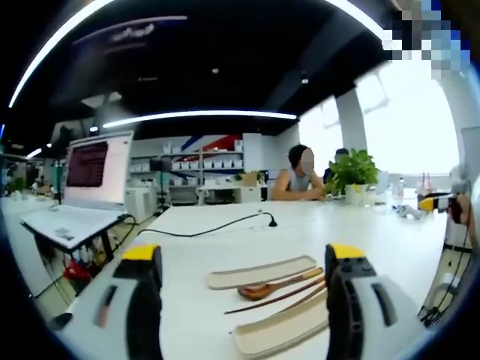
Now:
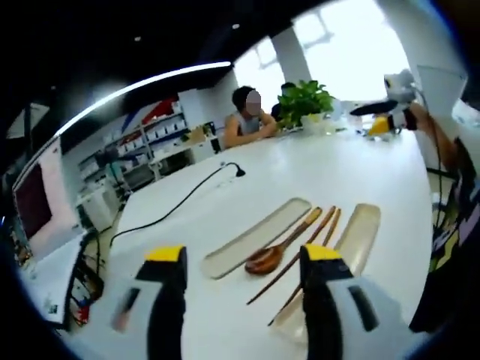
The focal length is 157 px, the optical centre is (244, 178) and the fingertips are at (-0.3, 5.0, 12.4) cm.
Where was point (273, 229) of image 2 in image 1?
[276, 272]
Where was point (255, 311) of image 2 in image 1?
[227, 321]
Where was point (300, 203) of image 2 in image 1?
[308, 261]
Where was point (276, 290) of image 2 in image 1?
[254, 312]
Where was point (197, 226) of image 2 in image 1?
[217, 251]
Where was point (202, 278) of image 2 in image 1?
[202, 285]
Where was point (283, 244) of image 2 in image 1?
[277, 285]
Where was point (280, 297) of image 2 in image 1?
[252, 318]
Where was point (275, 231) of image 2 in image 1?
[277, 274]
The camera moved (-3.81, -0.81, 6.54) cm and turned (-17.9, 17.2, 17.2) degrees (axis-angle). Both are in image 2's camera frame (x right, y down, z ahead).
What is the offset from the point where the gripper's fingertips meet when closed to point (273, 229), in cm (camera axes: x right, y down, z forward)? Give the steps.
In image 1: (276, 272)
Lens distortion: too large to triangulate
Depth ~ 27.9 cm
Right of the camera ~ 5.4 cm
Down from the camera ~ 9.7 cm
Offset = (right, down, depth) - fingertips = (5.4, 9.7, 27.9) - (-0.3, 5.0, 12.4) = (5.7, 4.7, 15.5) cm
Between the fingers? no
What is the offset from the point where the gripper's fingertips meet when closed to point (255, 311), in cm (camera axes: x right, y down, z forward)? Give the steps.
In image 1: (227, 321)
Lens distortion: too large to triangulate
Depth ~ 14.2 cm
Right of the camera ~ 1.4 cm
Down from the camera ~ 16.6 cm
Offset = (right, down, depth) - fingertips = (1.4, 16.6, 14.2) - (-0.3, 5.0, 12.4) = (1.7, 11.6, 1.8) cm
Between the fingers? no
